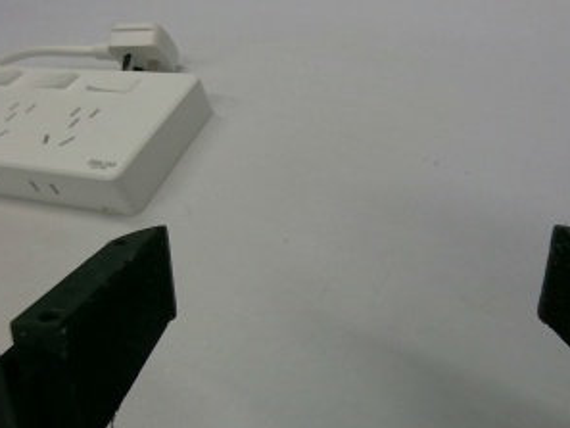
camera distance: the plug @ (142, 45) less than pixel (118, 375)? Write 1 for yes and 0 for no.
0
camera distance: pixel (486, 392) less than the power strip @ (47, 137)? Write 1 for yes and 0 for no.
1
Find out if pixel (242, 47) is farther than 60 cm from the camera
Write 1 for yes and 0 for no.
0
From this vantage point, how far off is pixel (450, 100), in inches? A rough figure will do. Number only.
9
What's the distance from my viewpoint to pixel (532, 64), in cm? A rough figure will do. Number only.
23
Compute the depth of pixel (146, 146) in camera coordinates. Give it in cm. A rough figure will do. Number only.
20
